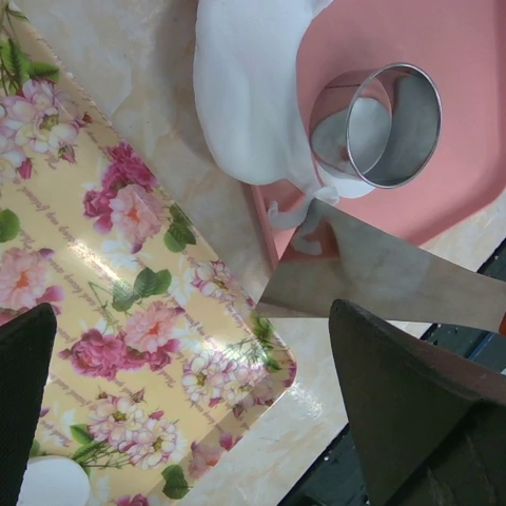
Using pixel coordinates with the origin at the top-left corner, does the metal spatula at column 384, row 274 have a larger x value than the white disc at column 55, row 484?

Yes.

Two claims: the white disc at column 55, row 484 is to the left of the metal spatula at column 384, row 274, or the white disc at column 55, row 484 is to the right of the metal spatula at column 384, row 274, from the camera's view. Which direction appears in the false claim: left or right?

Right.

